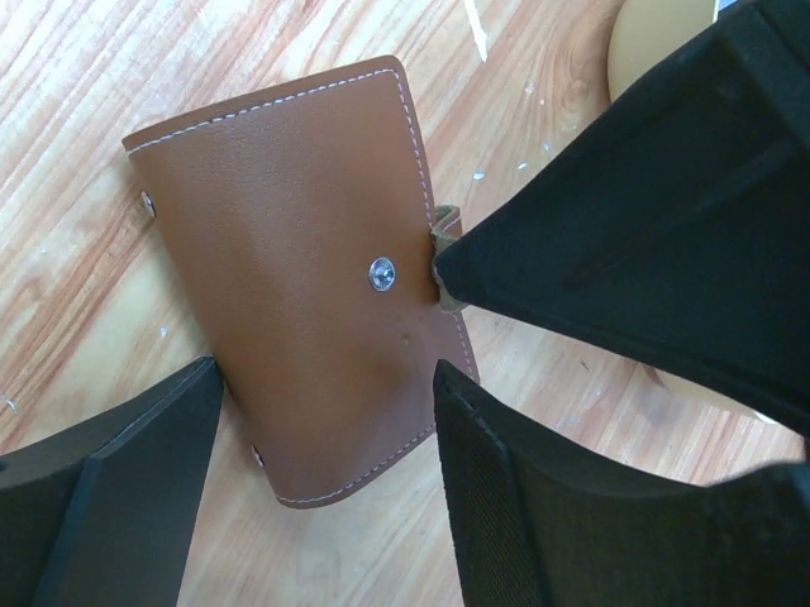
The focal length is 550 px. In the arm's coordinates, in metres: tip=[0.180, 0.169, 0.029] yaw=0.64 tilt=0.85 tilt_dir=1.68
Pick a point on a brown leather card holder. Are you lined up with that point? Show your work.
Brown leather card holder: pixel (285, 173)
Where the gripper would land if lowered straight down: (320, 371)
Error right in the image ≈ -0.011 m
Error up in the image ≈ 0.053 m
Image right, in the arm's axes = (cos(yaw), sin(yaw)) = (cos(0.64), sin(0.64)) = (0.802, 0.597)
Image up, in the arm's axes = (-sin(yaw), cos(yaw)) = (-0.597, 0.802)
Move = error right × image right + error up × image up = -0.011 × (0.802, 0.597) + 0.053 × (-0.597, 0.802) = (-0.040, 0.036) m
New position = tip + move = (0.180, 0.169) + (-0.040, 0.036) = (0.140, 0.205) m
Distance to move = √((-0.040)² + 0.036²) = 0.054 m
Lined up (within 0.02 m)? 0.054 ≥ 0.02, so no
